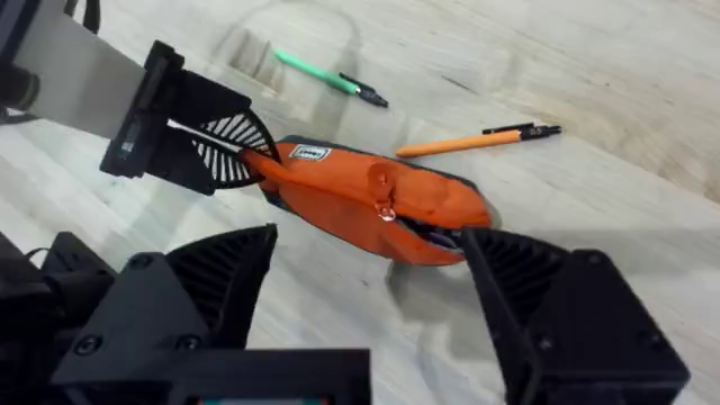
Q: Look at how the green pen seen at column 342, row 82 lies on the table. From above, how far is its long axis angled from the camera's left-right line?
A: Approximately 29 deg.
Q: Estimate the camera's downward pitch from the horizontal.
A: Approximately 70 deg.
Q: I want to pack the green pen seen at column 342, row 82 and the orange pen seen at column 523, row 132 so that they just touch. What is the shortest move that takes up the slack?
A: Approximately 4.6 cm.
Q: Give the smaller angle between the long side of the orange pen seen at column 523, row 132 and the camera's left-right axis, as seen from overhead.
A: Approximately 6 deg.
